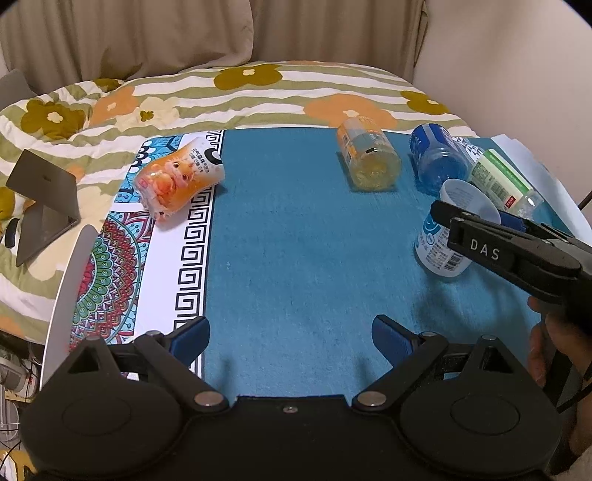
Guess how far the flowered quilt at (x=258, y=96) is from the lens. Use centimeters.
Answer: 80.4cm from the camera.
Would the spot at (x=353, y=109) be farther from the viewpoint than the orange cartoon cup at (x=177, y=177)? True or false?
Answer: True.
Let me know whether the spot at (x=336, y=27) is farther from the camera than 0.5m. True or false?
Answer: True.
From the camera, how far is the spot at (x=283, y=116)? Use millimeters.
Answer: Approximately 736mm.
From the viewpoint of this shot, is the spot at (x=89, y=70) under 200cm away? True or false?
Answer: True.
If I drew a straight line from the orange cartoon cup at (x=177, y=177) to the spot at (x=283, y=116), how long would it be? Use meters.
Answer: It's about 0.608m.
